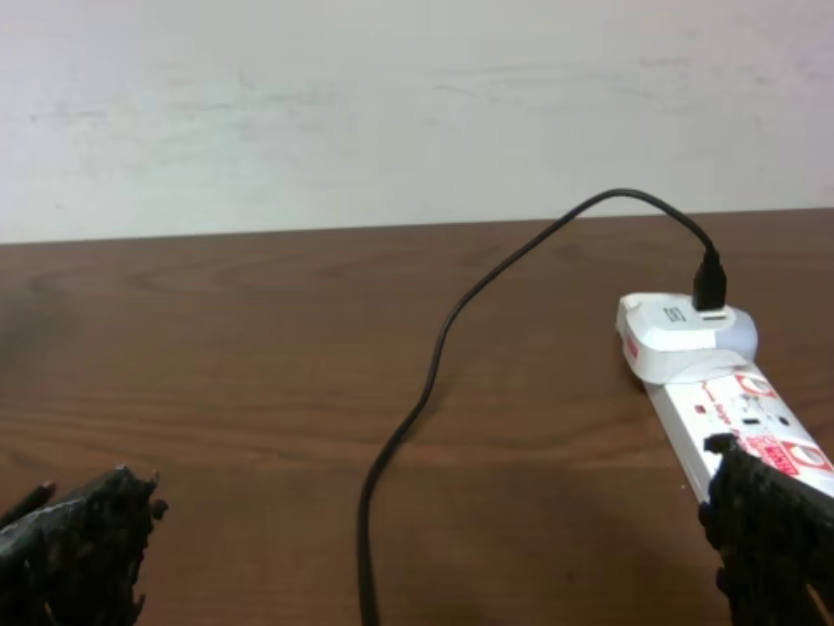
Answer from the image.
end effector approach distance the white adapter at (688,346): 212 millimetres
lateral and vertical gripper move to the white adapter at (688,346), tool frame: Right 156 millimetres; down 81 millimetres
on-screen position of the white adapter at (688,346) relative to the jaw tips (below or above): Above
